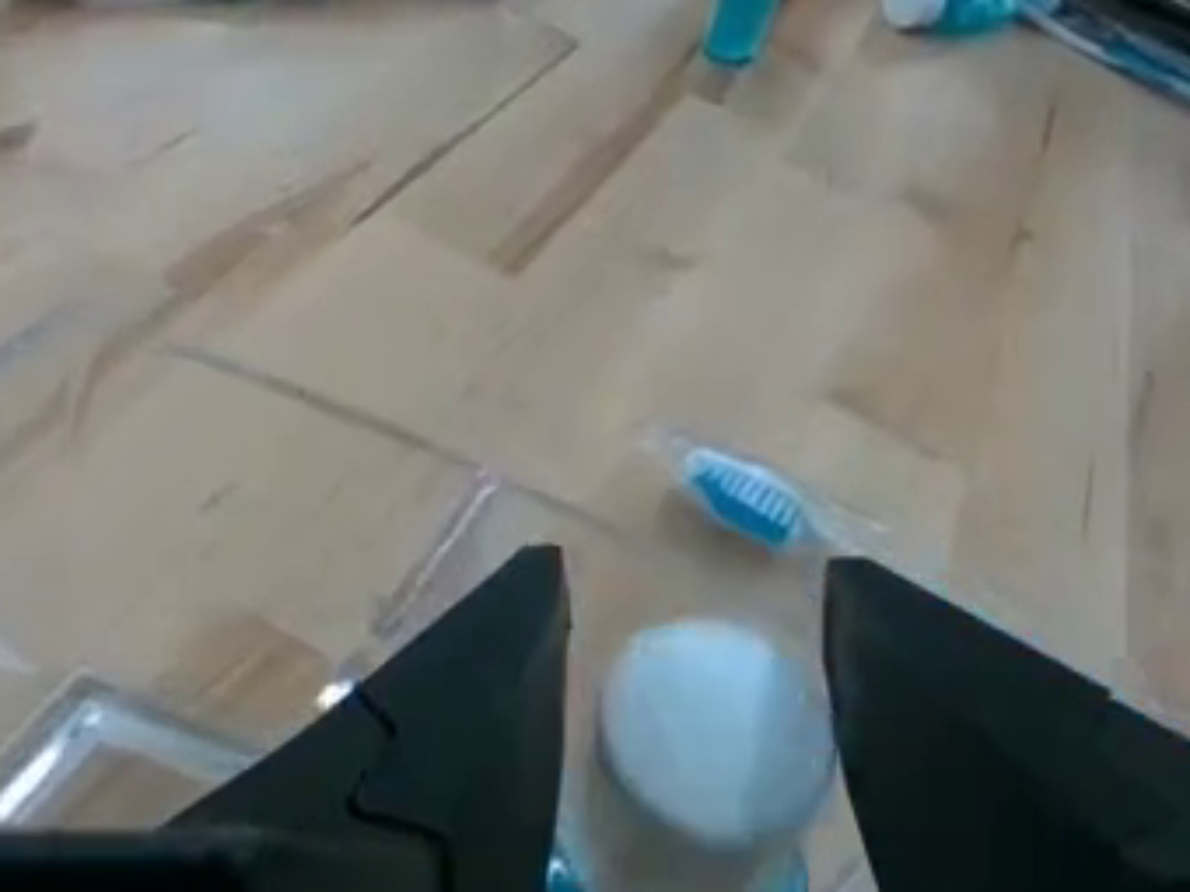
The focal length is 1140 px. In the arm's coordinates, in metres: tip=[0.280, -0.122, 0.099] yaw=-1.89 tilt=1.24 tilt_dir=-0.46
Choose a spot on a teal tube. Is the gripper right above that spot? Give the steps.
Teal tube: pixel (684, 809)
Spot straight below the gripper: (675, 632)
Offset right in the picture ≈ 0.002 m
Offset up in the picture ≈ -0.017 m
Picture right, in the arm's axes = (cos(yaw), sin(yaw)) = (cos(-1.89), sin(-1.89)) = (-0.314, -0.949)
Picture up, in the arm's axes = (-sin(yaw), cos(yaw)) = (0.949, -0.314)
Move = offset right · picture right + offset up · picture up = 0.002 · (-0.314, -0.949) + (-0.017) · (0.949, -0.314) = (-0.017, 0.003) m
New position = tip + move = (0.280, -0.122) + (-0.017, 0.003) = (0.263, -0.119) m
Distance to move = √((-0.017)² + 0.003²) = 0.017 m
Lined up (within 0.02 m)? 0.017 < 0.02, so yes
